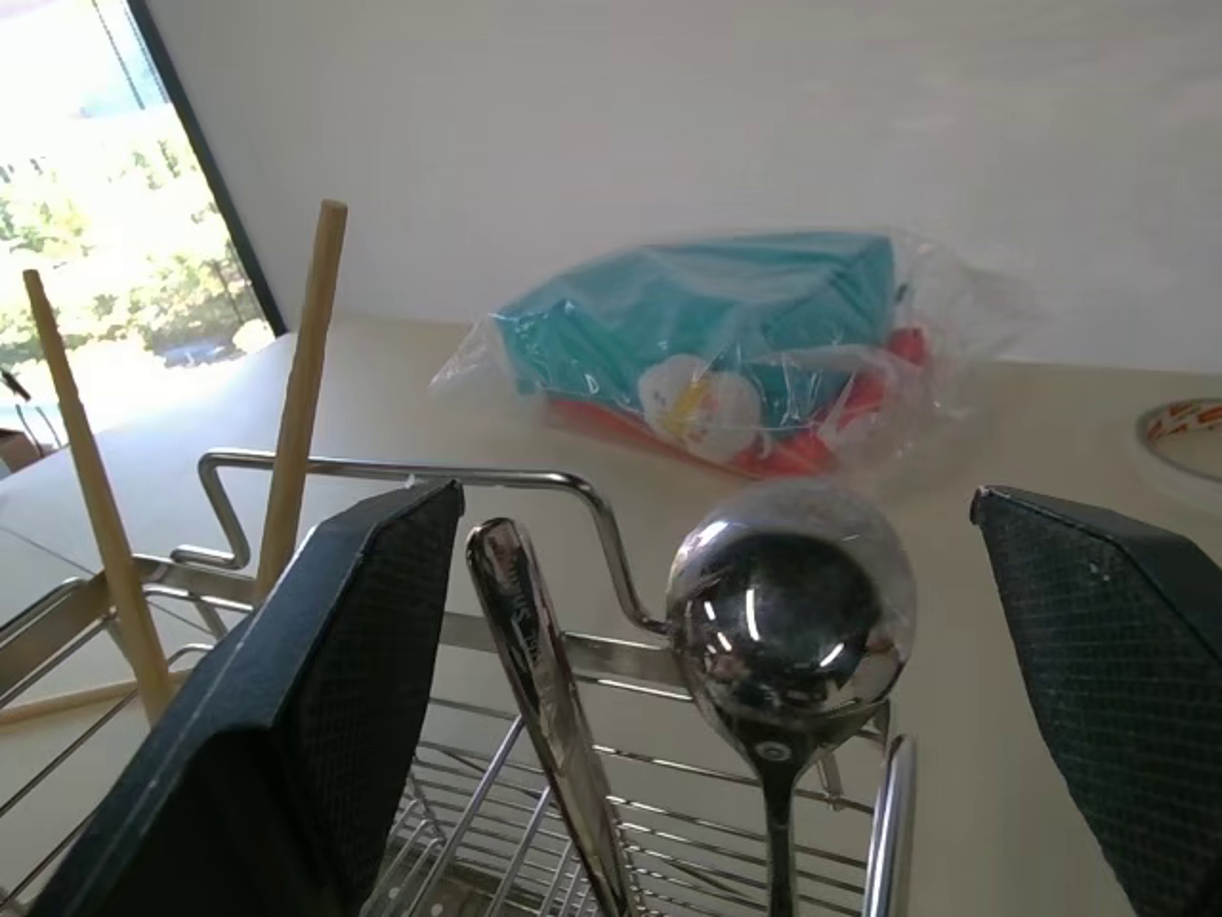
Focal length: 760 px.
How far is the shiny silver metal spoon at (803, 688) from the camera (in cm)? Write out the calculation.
True span ~ 3.1 cm
Opposite edges: (711, 722), (907, 651)
Span in pixels = sqrt((907 - 711)**2 + (722 - 651)**2) = 208 px
Distance = focal length * true span / span in pixels = 760 * 3.1 / 208 = 11.3 cm
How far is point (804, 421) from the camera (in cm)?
42.8
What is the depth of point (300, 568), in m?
0.07
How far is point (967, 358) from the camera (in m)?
0.46
